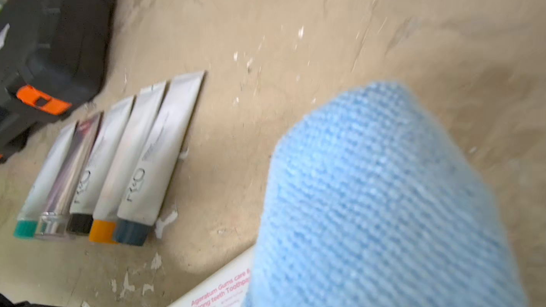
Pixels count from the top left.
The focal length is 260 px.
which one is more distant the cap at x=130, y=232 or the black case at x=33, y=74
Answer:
the black case
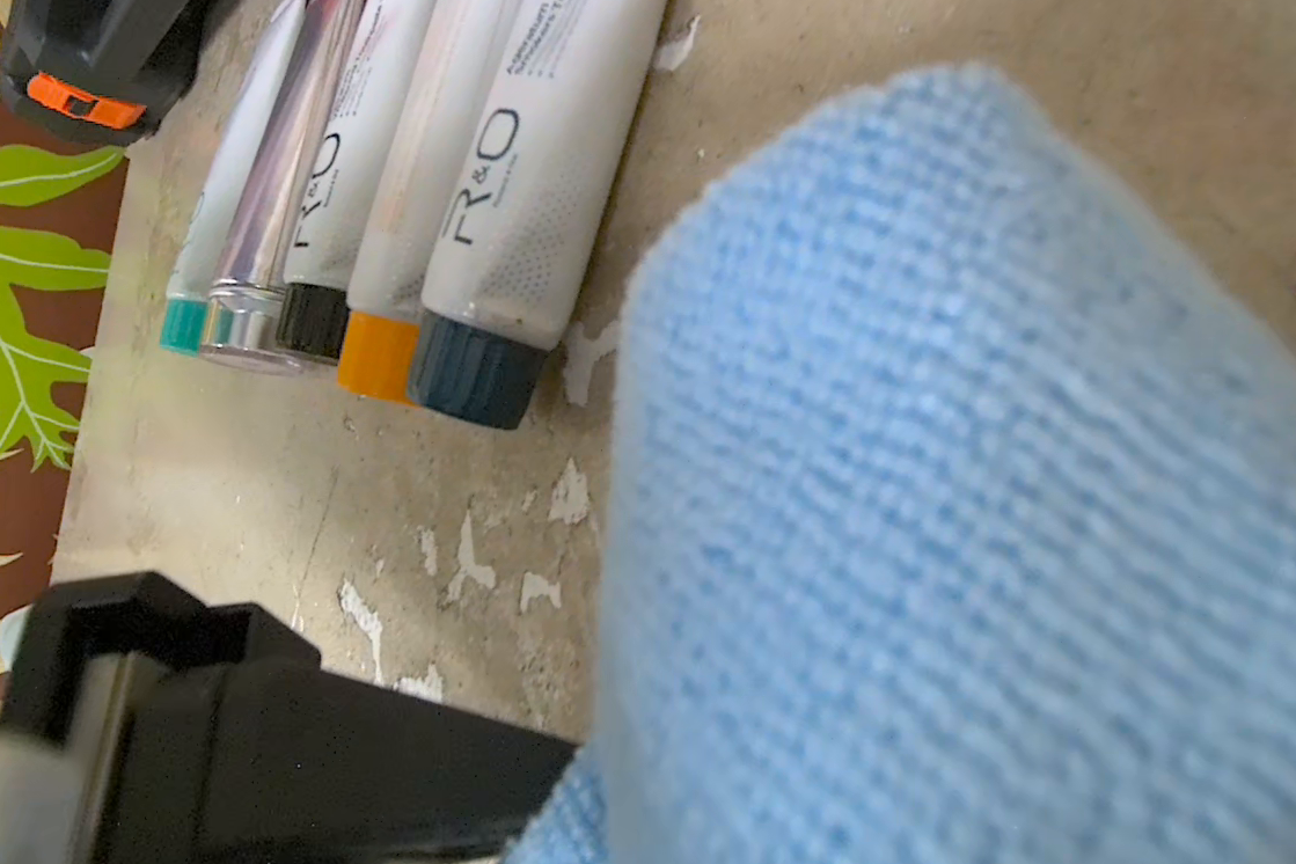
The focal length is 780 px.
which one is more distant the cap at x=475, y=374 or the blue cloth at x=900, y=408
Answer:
the cap
